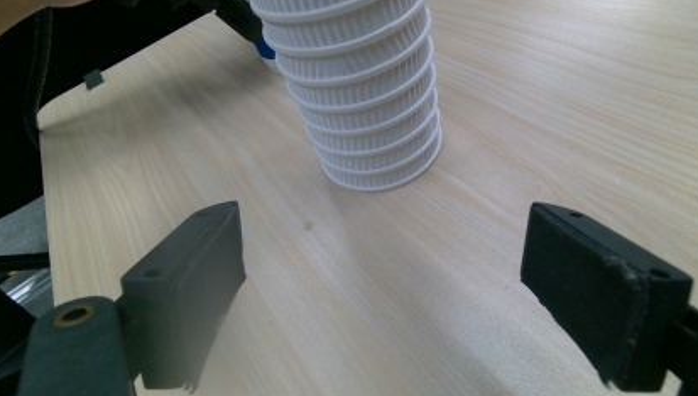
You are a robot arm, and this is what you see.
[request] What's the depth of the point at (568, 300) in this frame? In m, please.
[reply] 0.082m
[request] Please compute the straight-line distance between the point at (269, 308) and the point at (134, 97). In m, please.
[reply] 0.317m
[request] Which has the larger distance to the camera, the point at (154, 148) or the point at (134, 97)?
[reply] the point at (134, 97)
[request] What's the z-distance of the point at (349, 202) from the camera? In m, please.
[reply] 0.216m
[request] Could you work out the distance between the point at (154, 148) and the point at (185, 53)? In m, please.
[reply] 0.168m
